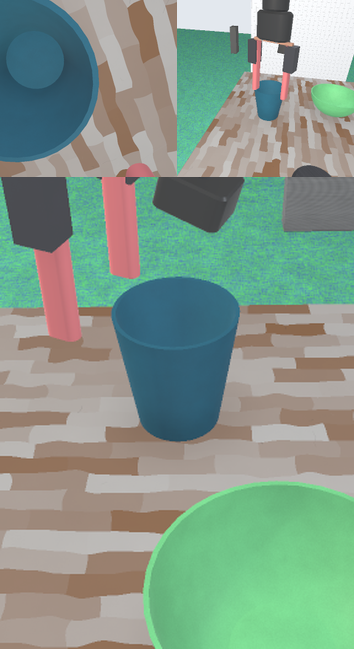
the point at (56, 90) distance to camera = 0.164 metres
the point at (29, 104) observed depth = 0.154 metres
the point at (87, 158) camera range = 0.219 metres
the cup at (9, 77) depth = 0.171 metres
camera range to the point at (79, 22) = 0.176 metres
